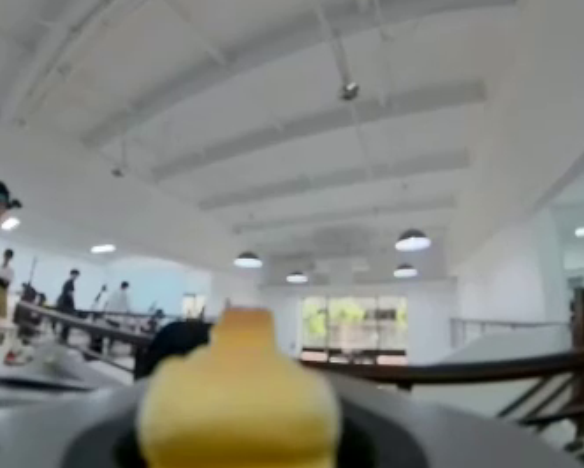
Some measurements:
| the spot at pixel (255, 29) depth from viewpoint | 2.2 m. |
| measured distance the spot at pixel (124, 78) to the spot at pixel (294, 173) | 3.1 m. |
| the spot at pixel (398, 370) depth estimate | 0.9 m. |
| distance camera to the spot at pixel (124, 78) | 2.4 m. |
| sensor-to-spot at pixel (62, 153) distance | 3.2 m. |
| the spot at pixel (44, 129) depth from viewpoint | 2.8 m. |
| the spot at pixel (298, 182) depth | 5.1 m. |
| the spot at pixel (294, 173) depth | 4.8 m. |
